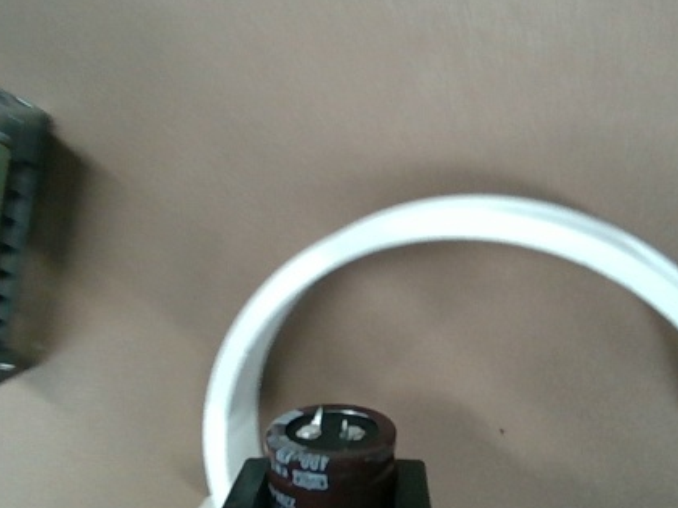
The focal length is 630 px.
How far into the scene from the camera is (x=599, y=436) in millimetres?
178

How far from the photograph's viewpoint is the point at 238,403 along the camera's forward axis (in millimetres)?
195

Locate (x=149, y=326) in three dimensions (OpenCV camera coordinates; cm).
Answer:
(-6.6, 2.6, 22.1)

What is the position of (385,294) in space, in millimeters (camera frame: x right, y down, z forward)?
(14, 12, 189)

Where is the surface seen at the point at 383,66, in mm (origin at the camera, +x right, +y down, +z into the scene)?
(12, -51, 173)

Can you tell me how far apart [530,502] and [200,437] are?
11.6cm

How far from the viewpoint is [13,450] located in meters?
0.259

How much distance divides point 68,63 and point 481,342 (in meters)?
0.156

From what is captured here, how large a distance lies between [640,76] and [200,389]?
0.550 ft

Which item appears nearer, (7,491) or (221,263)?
(221,263)

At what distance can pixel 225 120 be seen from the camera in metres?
0.192

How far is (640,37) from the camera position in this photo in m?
0.151

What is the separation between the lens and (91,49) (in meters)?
0.201

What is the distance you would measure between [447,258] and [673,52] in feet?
0.254

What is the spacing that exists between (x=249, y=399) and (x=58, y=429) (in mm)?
95

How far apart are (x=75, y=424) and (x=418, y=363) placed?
0.463 feet

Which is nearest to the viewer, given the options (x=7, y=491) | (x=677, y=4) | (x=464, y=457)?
(x=677, y=4)

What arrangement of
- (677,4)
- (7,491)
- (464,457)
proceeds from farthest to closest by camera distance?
(7,491) → (464,457) → (677,4)

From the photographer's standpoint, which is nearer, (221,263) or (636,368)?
(636,368)

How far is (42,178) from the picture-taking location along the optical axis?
216 mm

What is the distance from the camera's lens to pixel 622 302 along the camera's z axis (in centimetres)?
16.7

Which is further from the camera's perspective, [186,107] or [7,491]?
[7,491]

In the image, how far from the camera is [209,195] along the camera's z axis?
7.88 inches
